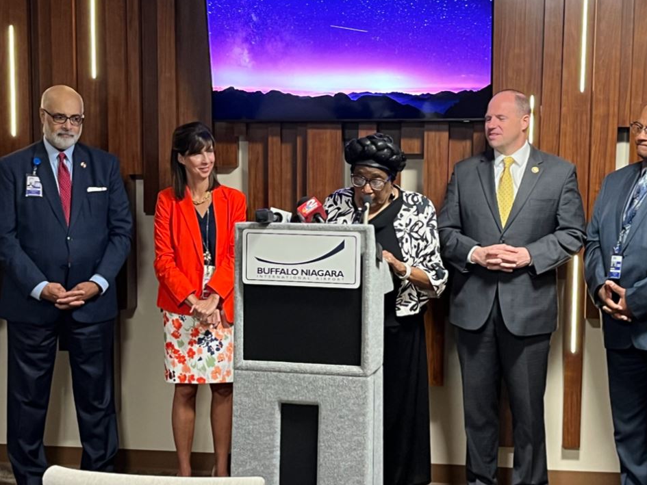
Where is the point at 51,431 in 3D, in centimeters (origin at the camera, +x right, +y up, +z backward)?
(-151, -105, -502)

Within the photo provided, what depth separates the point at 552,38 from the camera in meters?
4.58

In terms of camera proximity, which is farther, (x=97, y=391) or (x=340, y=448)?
(x=97, y=391)

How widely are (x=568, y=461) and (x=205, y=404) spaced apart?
1952 millimetres

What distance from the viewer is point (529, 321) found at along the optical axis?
4251 millimetres

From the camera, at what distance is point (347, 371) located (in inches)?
107

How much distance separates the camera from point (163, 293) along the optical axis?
4.33 meters

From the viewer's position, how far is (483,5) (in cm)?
442

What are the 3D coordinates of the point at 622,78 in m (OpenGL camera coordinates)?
(1.48, 0.81, -4.56)

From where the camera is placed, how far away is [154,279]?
4905mm

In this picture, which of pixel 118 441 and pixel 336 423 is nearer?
pixel 336 423

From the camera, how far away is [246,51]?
4643 millimetres

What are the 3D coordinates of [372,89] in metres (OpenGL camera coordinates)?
(0.25, 0.78, -4.62)

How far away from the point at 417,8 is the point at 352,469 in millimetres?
2579

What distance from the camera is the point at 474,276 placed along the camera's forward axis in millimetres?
4338

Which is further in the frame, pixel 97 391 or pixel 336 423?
pixel 97 391

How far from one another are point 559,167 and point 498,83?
57cm

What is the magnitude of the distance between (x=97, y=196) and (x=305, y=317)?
6.75 ft

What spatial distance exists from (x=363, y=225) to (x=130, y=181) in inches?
95.0

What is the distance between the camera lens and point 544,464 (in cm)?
437

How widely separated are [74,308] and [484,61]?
2.34m
